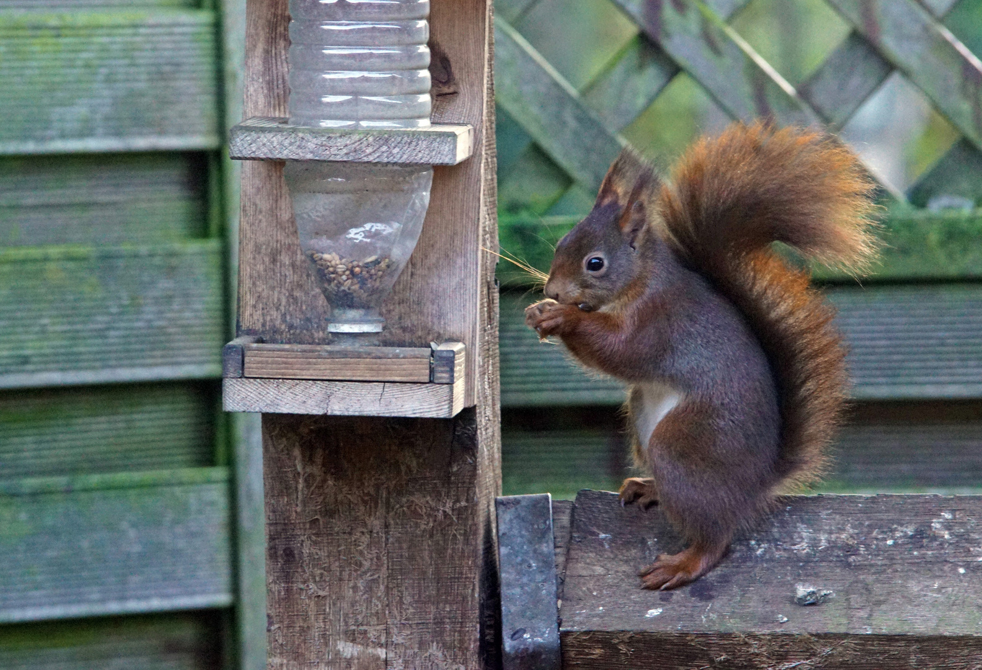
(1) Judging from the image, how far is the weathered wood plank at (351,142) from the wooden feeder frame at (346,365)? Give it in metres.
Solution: 0.094
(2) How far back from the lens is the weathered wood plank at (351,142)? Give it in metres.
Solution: 0.748
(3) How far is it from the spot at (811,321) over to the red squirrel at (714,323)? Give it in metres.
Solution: 0.049
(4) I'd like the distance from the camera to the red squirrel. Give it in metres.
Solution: 0.915
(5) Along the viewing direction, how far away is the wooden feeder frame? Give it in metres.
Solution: 0.758
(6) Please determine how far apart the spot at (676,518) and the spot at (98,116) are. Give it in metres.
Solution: 0.528
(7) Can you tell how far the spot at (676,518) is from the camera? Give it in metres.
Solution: 0.854
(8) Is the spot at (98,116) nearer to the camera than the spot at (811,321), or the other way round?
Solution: spot at (811,321)
